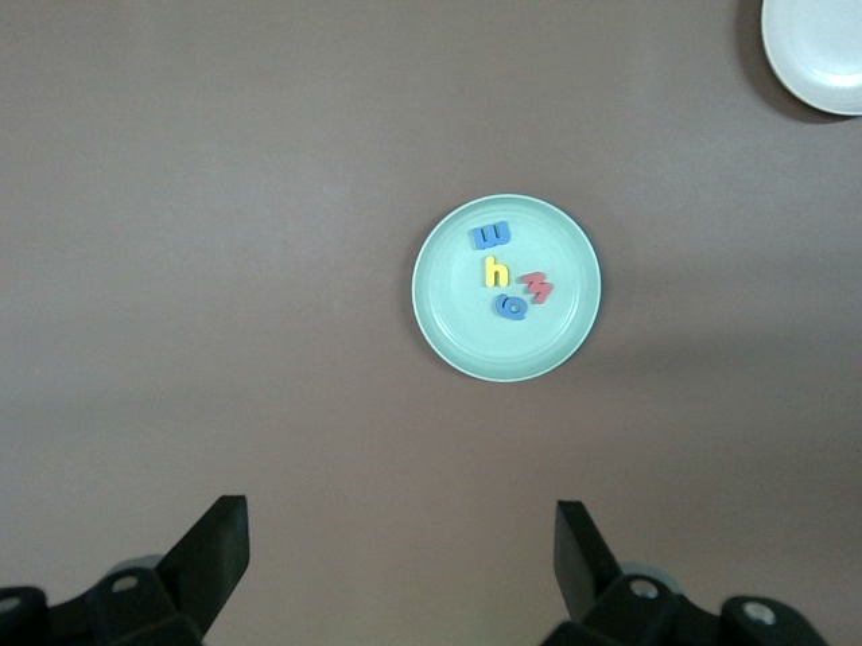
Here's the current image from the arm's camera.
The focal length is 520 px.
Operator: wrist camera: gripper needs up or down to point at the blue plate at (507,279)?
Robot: up
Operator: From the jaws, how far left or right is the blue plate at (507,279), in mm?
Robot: right: 87 millimeters
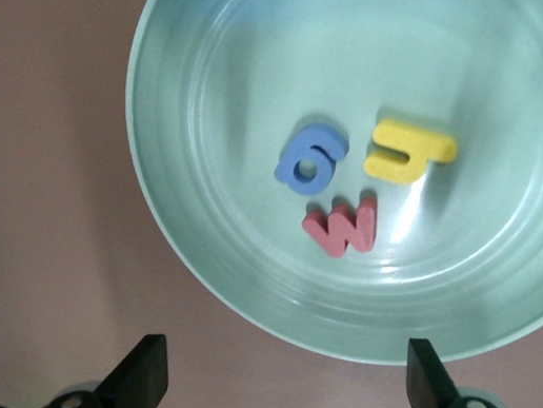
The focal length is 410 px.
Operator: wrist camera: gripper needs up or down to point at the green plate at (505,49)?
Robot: up
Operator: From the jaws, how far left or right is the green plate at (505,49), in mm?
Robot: right: 78 millimeters
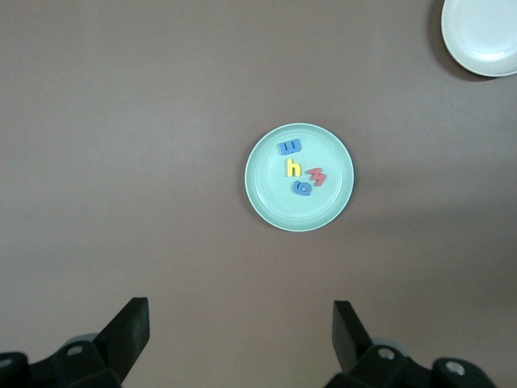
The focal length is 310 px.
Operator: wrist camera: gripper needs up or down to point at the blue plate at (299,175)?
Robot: up
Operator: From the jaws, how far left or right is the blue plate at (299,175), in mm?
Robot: right: 82 millimeters
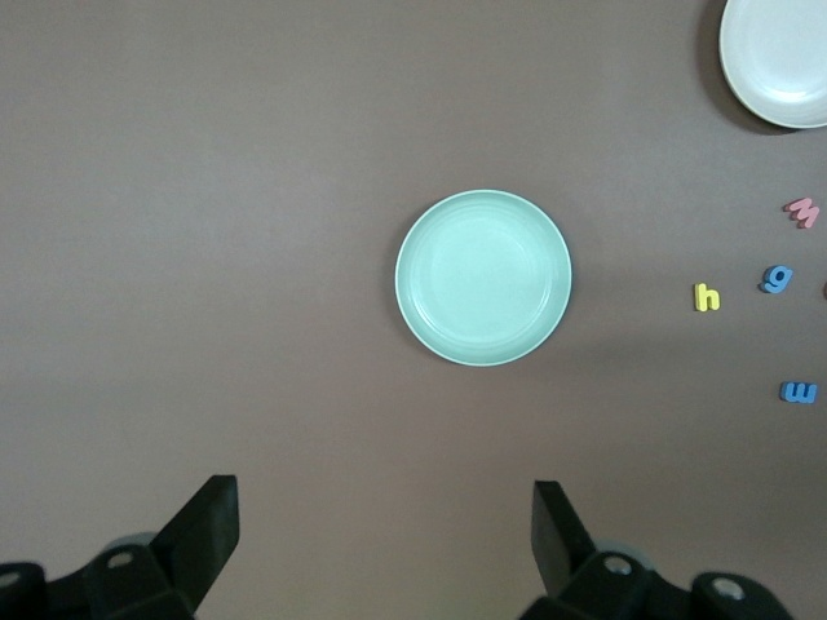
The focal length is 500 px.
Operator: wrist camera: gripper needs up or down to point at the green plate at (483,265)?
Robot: up
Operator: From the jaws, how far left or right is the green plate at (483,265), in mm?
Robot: right: 87 millimeters
